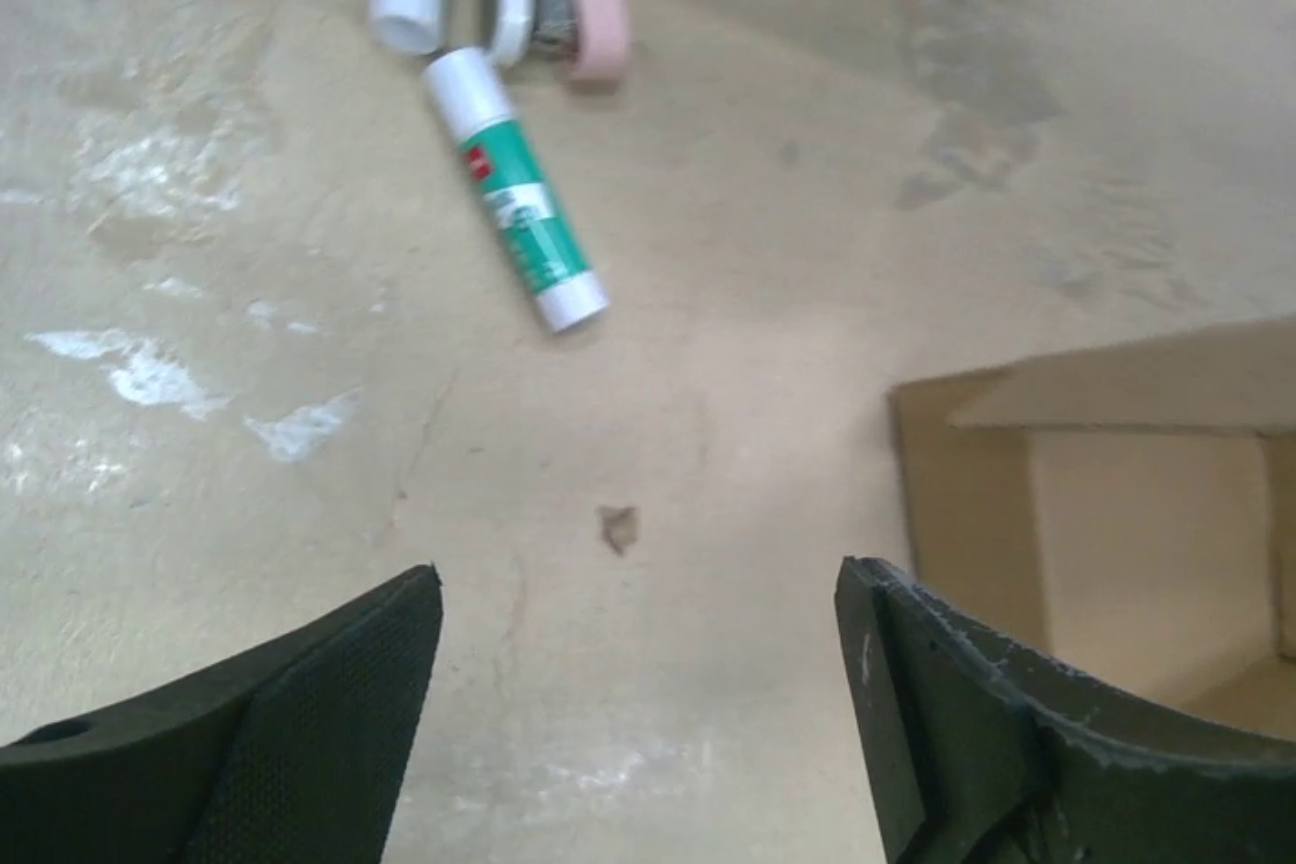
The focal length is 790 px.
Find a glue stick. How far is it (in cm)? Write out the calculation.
Pixel: (474, 108)
Edges: (448, 53), (580, 321)
Span in the image = √((580 − 448)² + (321 − 53)²) = 299 px
True span ≈ 8.3 cm
Distance from the camera = focal length × true span / span in the image = 790 × 8.3 / 299 = 21.9 cm
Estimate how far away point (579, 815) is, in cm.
24.5
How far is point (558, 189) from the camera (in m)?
0.249
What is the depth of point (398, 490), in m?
0.224
